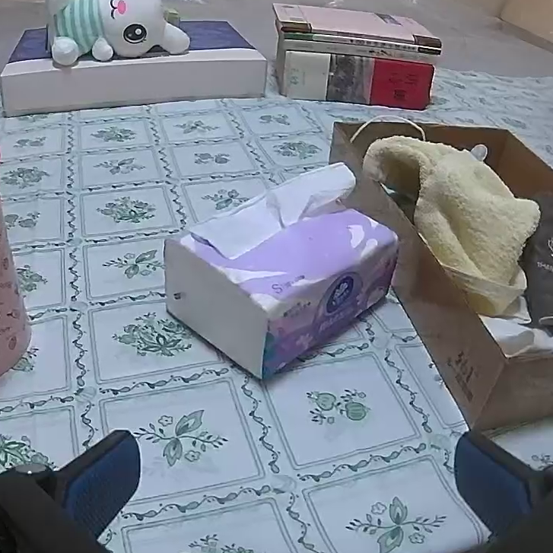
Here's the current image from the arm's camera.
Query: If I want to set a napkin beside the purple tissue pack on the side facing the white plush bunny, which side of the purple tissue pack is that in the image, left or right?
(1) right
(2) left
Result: 2
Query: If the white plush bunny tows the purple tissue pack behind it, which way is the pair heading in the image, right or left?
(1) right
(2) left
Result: 2
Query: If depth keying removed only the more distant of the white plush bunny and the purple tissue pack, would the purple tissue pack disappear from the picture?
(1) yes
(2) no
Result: 2
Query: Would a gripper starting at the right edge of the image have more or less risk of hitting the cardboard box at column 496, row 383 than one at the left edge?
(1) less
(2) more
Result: 2
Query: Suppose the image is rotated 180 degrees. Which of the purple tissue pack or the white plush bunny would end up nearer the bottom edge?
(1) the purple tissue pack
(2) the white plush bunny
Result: 2
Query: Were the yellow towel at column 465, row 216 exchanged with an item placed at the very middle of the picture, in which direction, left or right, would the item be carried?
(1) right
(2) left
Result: 1
